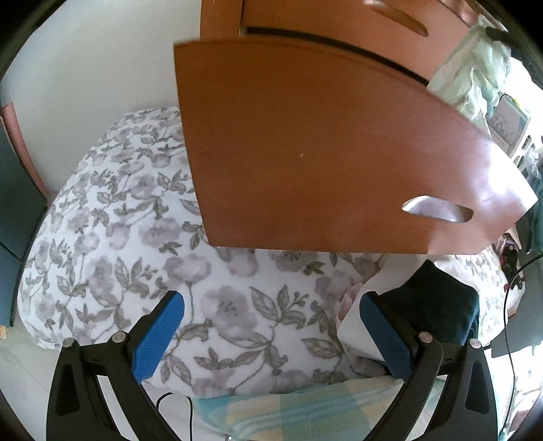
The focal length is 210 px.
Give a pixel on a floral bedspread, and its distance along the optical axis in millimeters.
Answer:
(136, 237), 287 millimeters

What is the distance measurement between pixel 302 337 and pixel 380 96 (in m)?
0.263

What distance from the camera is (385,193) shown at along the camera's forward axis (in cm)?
11.3

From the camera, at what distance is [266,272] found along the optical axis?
0.287 meters

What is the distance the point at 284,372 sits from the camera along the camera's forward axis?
0.709 feet

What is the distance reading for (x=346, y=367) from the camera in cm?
22.2

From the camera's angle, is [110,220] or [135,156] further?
[135,156]

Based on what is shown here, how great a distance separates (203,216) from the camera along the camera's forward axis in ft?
0.437

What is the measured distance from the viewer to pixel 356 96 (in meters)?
0.066

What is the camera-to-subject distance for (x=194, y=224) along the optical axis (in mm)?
314

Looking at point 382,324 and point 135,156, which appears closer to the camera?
point 382,324

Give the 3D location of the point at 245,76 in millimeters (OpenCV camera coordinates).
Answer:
(-10, -58, 61)

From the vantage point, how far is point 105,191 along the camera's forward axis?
32.9 centimetres

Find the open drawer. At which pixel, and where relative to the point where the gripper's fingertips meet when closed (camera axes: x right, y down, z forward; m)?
(322, 153), offset (0.025, -0.073, -0.039)

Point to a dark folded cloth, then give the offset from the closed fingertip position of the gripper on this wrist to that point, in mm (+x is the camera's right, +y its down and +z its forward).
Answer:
(441, 302), offset (180, 38, 24)

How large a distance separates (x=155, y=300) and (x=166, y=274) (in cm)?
4.1

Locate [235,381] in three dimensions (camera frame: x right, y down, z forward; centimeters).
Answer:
(-4.3, 18.0, 20.3)

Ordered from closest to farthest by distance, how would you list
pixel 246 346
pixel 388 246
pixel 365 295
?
1. pixel 365 295
2. pixel 388 246
3. pixel 246 346

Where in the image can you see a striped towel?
[299,407]

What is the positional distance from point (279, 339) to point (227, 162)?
0.735ft

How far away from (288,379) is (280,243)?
181 mm
